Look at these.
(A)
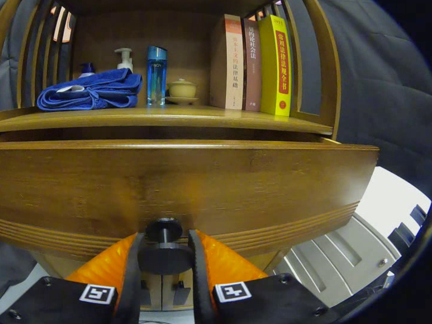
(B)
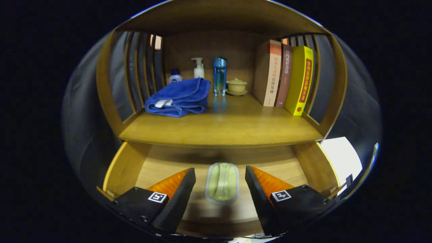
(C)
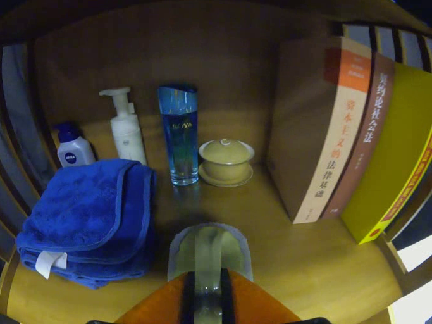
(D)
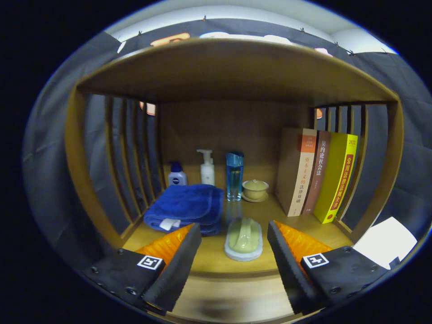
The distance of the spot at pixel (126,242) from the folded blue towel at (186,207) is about 19.4 cm.
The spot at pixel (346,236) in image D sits 20.8 cm from the camera.
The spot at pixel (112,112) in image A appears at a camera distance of 21.4 cm.
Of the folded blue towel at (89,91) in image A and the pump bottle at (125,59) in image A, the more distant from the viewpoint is the pump bottle.
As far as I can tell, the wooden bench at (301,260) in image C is 21.1 cm from the camera.
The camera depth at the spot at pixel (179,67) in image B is 40.7 cm.
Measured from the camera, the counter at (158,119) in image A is 20.3 cm away.
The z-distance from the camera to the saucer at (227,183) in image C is 32.6 cm.
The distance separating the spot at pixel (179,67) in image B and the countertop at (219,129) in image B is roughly 39.9 cm.
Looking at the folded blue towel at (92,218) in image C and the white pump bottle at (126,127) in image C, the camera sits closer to the folded blue towel.
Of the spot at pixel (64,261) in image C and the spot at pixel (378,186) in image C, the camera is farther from the spot at pixel (378,186) in image C.
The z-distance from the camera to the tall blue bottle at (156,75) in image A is 44.6 cm.
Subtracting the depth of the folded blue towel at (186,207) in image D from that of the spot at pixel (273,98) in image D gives 5.2 cm.
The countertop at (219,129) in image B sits 23.6 cm from the camera.
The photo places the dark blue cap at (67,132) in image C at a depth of 27.5 cm.
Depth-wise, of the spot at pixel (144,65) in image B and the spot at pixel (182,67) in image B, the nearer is the spot at pixel (144,65) in image B.
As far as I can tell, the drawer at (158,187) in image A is 12.8 cm from the camera.
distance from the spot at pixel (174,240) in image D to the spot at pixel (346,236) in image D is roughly 40.1 cm
